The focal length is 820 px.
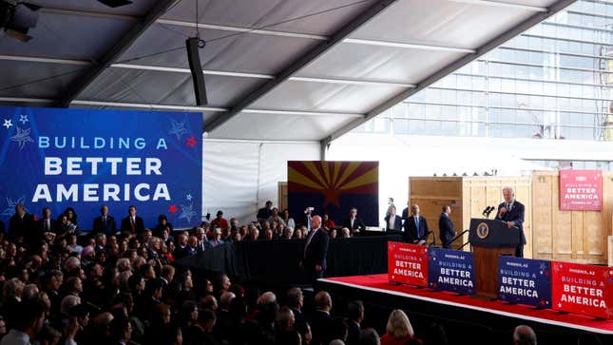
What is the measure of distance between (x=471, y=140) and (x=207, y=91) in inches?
487

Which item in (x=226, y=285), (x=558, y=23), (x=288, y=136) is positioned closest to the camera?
(x=226, y=285)

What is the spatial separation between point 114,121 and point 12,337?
1241 centimetres

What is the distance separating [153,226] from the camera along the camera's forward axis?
17422 mm

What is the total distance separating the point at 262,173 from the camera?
81.2 feet

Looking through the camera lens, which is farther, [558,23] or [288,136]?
[558,23]

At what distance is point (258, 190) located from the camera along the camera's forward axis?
24.8 m

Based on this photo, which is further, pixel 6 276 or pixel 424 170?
pixel 424 170

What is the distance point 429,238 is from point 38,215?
9663mm

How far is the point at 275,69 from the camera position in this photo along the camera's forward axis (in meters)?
20.2

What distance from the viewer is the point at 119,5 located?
10656 millimetres

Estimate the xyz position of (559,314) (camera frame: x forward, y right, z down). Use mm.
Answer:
(8930, 2769, 1551)

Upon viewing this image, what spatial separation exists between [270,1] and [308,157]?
9.49 metres

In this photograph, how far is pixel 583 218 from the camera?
20922 mm

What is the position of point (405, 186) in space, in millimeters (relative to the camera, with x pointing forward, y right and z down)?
(27953, 3389, 489)

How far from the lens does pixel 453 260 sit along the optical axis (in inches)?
412

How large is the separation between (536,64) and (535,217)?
1496cm

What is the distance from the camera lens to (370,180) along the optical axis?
21.6 m

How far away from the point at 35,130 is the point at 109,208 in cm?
219

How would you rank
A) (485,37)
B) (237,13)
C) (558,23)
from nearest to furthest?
(237,13) → (485,37) → (558,23)

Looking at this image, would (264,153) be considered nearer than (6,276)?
No

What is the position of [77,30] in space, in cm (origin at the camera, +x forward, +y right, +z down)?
(1645, -462, -286)

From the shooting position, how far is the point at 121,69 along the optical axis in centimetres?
1866
